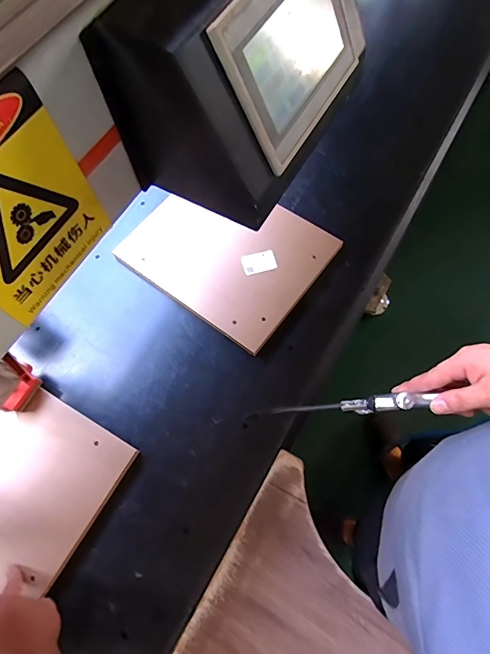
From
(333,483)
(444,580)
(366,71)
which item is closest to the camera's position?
(444,580)

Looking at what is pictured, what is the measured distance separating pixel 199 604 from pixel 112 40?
682mm

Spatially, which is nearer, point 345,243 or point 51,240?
point 51,240

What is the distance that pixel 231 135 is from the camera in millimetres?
381

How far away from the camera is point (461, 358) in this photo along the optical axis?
16.83 inches

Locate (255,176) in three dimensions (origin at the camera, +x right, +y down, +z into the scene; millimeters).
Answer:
(11, -151, 417)

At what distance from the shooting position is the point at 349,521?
1248mm

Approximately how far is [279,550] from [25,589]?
14.20 inches

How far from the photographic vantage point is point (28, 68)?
0.32m

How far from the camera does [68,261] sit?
17.66 inches

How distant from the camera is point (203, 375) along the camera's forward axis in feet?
2.34

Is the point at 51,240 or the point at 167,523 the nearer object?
the point at 51,240

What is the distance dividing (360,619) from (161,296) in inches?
23.52

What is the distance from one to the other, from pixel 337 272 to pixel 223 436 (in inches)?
14.36

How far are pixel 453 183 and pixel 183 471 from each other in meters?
1.83

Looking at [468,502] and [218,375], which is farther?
[218,375]

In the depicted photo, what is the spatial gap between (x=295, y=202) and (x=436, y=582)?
0.69 metres

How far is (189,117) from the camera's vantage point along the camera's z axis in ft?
1.24

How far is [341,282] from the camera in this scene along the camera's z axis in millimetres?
790

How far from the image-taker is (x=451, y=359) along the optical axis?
1.431 ft

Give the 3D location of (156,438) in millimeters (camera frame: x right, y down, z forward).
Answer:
(-143, 181, 673)

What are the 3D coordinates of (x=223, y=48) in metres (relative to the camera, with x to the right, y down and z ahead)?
(-0.019, -0.236, 0.352)

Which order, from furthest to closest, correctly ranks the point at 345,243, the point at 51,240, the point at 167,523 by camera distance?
the point at 345,243, the point at 167,523, the point at 51,240
